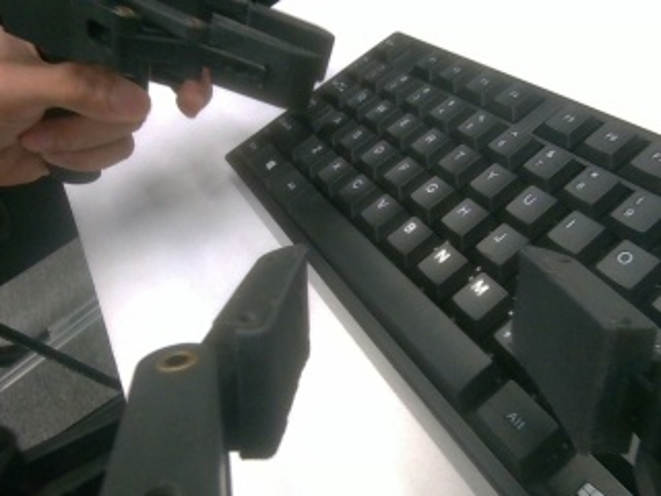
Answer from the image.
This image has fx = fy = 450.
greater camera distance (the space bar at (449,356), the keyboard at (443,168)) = keyboard
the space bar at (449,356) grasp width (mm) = 17
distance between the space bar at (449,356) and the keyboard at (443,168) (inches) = 3
